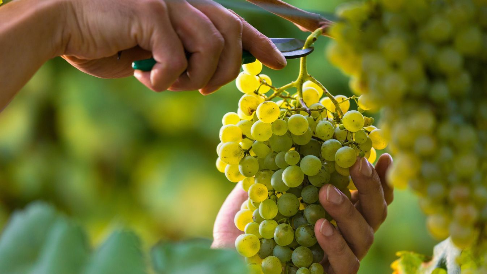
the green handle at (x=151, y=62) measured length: 0.113 metres
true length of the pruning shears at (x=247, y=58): 0.182 metres
